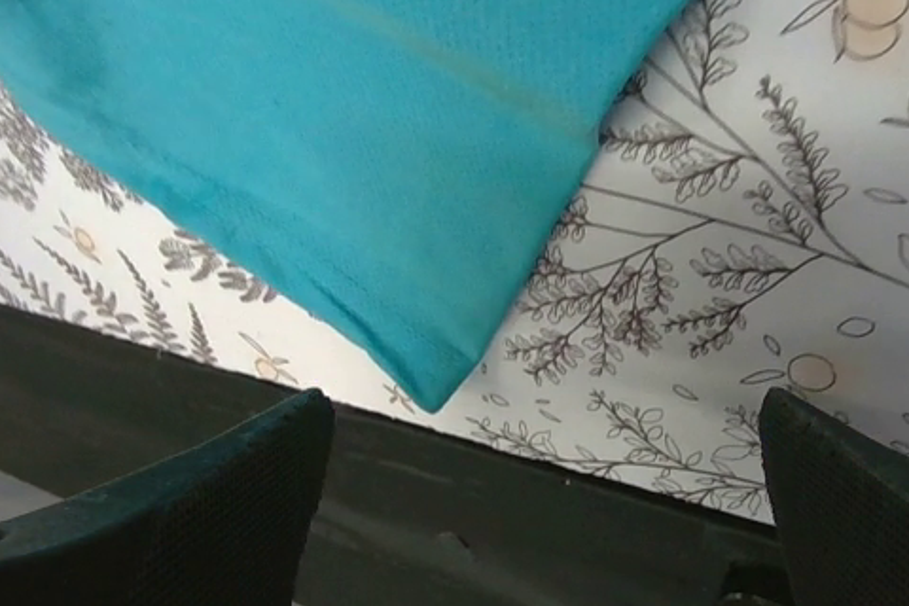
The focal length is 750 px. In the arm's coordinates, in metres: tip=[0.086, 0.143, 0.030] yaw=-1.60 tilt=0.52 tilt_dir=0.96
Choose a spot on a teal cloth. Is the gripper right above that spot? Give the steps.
Teal cloth: at (353, 57)
Where the gripper would land: (588, 344)
Error right in the picture ≈ -0.053 m
Error up in the picture ≈ 0.057 m
Picture right, in the arm's axes = (cos(yaw), sin(yaw)) = (cos(-1.60), sin(-1.60)) = (-0.029, -1.000)
Picture up, in the arm's axes = (-sin(yaw), cos(yaw)) = (1.000, -0.029)
Move = error right × picture right + error up × picture up = -0.053 × (-0.029, -1.000) + 0.057 × (1.000, -0.029) = (0.059, 0.051) m
New position = tip + move = (0.086, 0.143) + (0.059, 0.051) = (0.145, 0.194) m
Distance to move = √(0.059² + 0.051²) = 0.078 m
Lined up (within 0.02 m)? 0.078 ≥ 0.02, so no
